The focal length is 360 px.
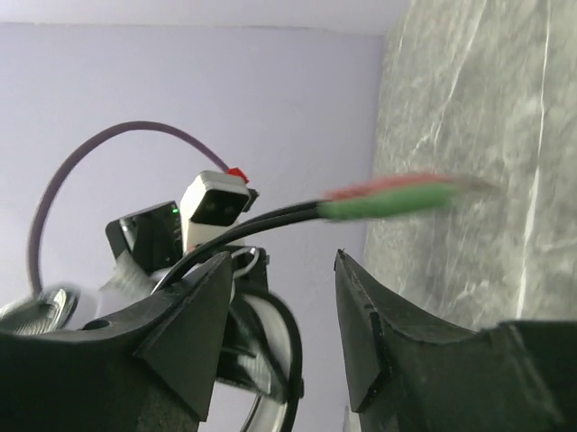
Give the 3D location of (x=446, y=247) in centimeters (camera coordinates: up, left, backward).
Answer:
(-2.3, -10.4, -24.2)

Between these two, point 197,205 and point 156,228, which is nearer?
point 197,205

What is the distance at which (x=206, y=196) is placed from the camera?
28.2 centimetres

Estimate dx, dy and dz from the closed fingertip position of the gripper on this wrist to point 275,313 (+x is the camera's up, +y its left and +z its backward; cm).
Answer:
(-4.5, 0.7, -7.6)

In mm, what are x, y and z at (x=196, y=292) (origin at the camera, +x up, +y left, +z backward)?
(-21, 27, -97)

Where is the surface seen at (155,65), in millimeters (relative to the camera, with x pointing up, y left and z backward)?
(262, 246, -619)

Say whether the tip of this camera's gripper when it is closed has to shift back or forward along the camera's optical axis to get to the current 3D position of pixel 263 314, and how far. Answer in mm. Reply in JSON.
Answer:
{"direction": "forward", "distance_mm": 88}

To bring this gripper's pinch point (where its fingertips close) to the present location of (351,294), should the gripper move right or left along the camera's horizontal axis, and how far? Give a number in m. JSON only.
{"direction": "right", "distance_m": 0.022}

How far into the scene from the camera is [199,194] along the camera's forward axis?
0.286 metres

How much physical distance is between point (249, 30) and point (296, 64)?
9.7 centimetres

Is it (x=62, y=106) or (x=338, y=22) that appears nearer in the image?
(x=338, y=22)

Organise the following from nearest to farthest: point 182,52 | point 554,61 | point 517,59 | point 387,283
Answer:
point 554,61
point 517,59
point 387,283
point 182,52

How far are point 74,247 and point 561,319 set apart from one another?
79.3 cm

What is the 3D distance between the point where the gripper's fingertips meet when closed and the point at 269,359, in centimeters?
12.2

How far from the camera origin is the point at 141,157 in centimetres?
65.8

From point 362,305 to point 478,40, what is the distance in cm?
20.2

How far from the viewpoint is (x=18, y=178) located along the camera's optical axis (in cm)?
68.2

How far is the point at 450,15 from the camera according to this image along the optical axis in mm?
265

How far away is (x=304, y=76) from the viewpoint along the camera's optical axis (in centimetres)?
60.3

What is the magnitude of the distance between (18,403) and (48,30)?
2.578ft

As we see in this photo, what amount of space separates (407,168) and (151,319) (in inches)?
13.10

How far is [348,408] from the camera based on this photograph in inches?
28.06

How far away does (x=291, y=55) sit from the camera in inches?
23.52

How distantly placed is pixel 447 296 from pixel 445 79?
0.528 ft

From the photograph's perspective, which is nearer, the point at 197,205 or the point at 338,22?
the point at 197,205

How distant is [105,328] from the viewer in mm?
69

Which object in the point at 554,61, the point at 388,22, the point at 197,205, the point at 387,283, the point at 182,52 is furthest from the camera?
the point at 182,52
